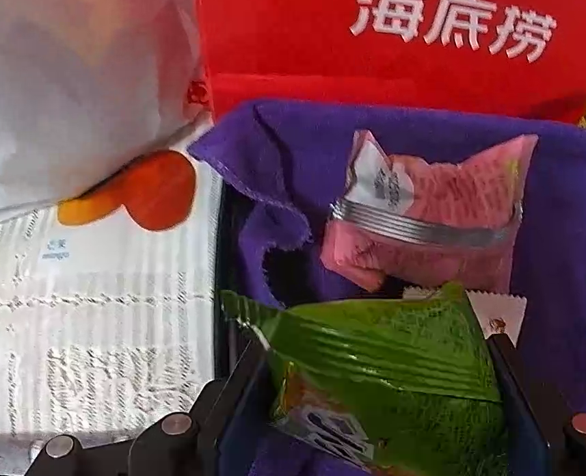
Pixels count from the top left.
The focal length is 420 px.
Measured from the camera, the spot at x=25, y=310 sits behind the spot at x=483, y=440 by 9.8cm.
distance from the spot at x=483, y=440 to the spot at x=405, y=98 is roughly 16.6cm
In camera coordinates, the spot at x=405, y=98 has a depth of 19.9cm.
